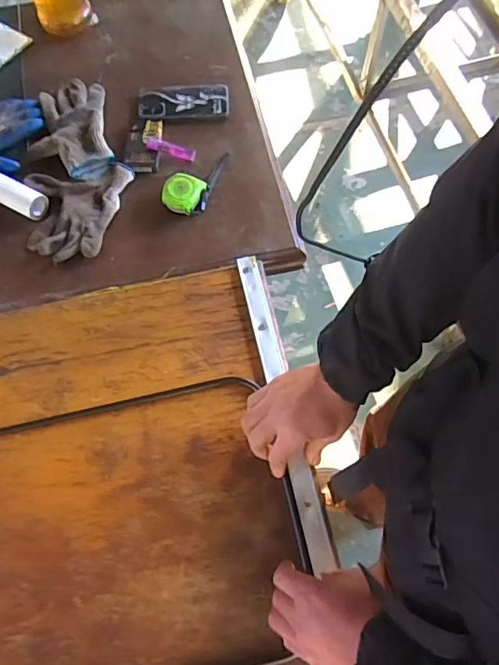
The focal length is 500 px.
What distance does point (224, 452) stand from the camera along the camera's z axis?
655 millimetres

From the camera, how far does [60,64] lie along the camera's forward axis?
0.908 metres

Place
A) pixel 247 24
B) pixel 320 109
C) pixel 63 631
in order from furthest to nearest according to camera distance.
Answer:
pixel 247 24 → pixel 320 109 → pixel 63 631

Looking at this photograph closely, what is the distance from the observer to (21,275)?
752mm

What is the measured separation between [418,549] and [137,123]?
0.759m

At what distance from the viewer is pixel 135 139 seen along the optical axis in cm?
83.8

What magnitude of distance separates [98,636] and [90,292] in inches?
17.51

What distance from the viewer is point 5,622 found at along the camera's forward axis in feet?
1.925

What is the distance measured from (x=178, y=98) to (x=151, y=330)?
0.427 metres

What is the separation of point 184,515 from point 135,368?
208 mm

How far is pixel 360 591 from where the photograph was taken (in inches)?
19.49

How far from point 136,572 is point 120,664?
9.4 cm

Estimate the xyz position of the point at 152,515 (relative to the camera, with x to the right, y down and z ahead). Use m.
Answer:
(-0.121, 0.229, 0.629)

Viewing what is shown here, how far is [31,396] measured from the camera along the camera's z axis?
2.257 feet

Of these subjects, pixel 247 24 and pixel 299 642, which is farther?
pixel 247 24

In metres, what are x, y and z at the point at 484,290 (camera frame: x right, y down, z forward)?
(0.148, -0.026, 0.318)

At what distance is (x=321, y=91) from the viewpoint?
1956 mm

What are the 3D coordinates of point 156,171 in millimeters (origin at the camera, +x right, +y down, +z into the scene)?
(-152, -264, 826)

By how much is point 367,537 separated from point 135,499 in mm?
874

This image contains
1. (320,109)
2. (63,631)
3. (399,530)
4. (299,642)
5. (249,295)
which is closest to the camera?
(399,530)

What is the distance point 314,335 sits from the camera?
1.512 meters

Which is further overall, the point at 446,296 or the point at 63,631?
the point at 63,631

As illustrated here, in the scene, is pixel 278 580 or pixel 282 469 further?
pixel 282 469
